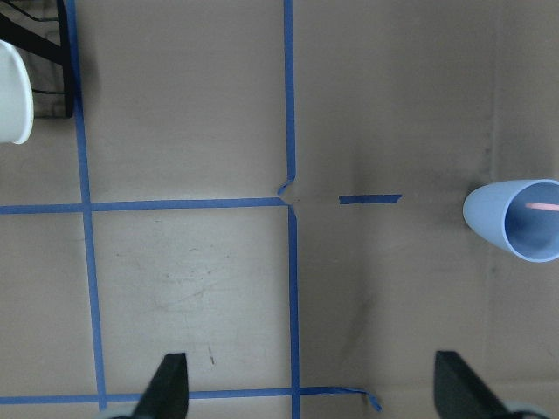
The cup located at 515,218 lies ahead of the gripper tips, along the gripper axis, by 0.307 metres.
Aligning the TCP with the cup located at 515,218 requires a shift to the right.
